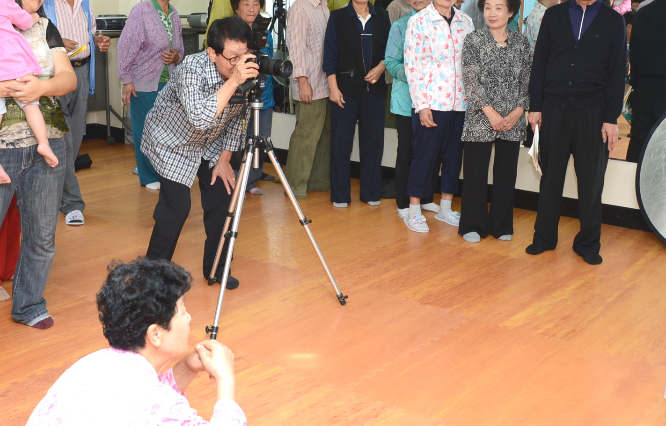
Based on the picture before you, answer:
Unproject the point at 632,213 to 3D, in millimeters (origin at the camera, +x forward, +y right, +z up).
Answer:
(5295, 1876, -1)

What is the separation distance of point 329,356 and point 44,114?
1501mm

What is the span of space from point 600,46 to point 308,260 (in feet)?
6.32

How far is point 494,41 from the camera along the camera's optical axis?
4.77 meters

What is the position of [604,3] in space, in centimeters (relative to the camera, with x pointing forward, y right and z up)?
(455, 147, 113)

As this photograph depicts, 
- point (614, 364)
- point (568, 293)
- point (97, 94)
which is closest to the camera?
point (614, 364)

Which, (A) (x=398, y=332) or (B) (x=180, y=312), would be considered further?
(A) (x=398, y=332)

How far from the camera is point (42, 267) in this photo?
3.59m

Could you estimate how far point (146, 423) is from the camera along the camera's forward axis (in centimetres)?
170

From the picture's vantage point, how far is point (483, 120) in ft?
16.0

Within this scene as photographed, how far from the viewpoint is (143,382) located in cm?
172

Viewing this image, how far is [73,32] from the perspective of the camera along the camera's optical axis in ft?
17.2

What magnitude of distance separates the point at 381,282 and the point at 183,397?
251 centimetres

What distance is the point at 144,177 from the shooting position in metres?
6.07

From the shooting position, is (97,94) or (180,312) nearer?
(180,312)

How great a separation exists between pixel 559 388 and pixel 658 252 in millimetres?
2041

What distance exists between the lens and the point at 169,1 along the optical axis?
6.22 meters

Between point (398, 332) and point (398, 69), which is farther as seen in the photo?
point (398, 69)

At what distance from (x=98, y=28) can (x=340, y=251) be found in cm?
359

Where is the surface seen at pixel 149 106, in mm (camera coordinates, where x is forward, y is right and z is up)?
(5964, -1297, 748)

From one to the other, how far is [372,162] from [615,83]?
1790mm

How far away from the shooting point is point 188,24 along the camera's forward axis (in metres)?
7.24

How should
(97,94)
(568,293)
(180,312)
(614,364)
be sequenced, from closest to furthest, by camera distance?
(180,312) → (614,364) → (568,293) → (97,94)
